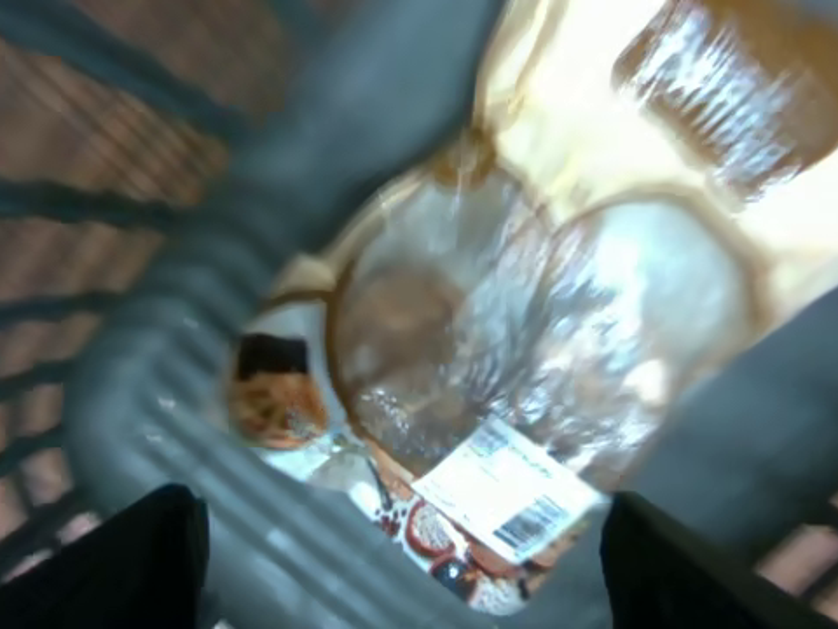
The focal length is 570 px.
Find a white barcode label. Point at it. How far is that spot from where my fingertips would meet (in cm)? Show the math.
Where the fingertips would meet: at (391, 516), depth ≈ 9.5 cm
White barcode label: at (498, 486), depth ≈ 18.6 cm
Forward = object depth - fingertip depth = 18.6 - 9.5 = 9.1 cm
Right of the fingertips ≈ 3.4 cm
Down from the fingertips ≈ 2.2 cm
Total distance = sqrt(forward^2 + right^2 + down^2) = sqrt(9.1^2 + 3.4^2 + 2.2^2) = 10.0 cm
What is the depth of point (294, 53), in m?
0.166
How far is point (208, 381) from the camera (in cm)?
21.2
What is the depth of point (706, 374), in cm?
20.3
